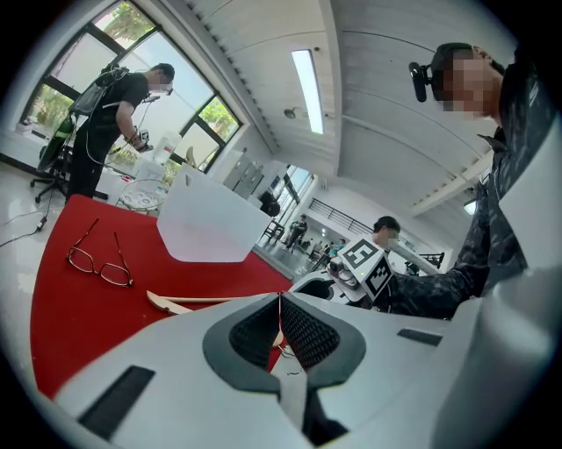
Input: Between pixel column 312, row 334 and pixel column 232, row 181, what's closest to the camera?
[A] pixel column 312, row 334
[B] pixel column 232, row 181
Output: [A] pixel column 312, row 334
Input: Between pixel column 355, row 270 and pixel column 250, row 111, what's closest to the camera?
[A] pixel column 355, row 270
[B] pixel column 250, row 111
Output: [A] pixel column 355, row 270
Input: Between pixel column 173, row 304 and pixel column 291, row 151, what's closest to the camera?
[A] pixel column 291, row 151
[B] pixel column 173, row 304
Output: [B] pixel column 173, row 304
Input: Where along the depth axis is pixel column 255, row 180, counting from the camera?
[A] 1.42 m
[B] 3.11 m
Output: [B] 3.11 m
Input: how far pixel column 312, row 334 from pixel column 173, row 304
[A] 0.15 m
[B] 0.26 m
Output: [B] 0.26 m
